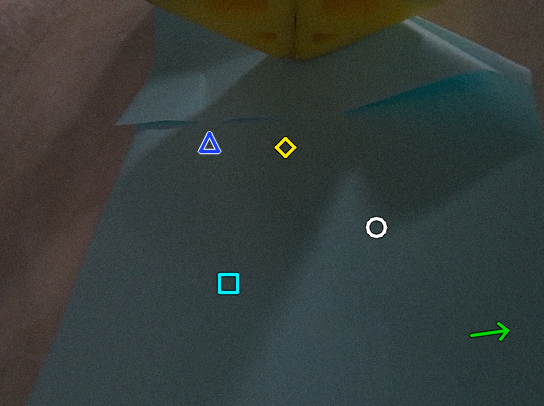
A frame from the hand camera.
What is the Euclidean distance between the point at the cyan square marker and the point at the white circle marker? about 3 centimeters
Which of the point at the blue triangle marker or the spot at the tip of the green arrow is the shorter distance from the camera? the spot at the tip of the green arrow
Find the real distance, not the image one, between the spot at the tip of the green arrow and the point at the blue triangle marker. about 7 centimeters
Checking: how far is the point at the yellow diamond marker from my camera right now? about 8 centimeters
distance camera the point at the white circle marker about 6 centimeters
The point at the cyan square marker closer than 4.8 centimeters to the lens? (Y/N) N
